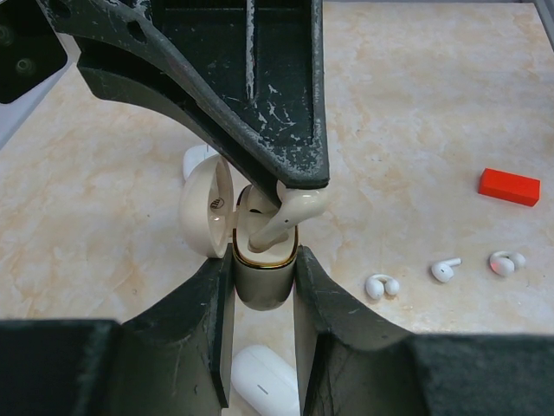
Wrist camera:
the surface at (265, 27) to the surface at (9, 338) depth separation ... 9.5cm
viewer distance to the surface at (283, 257) ... 12.1cm
measured distance the surface at (283, 257) to the surface at (310, 118) ... 4.5cm
distance from camera to the surface at (447, 260) ... 34.0cm
the surface at (359, 192) distance from viewpoint ... 39.8cm
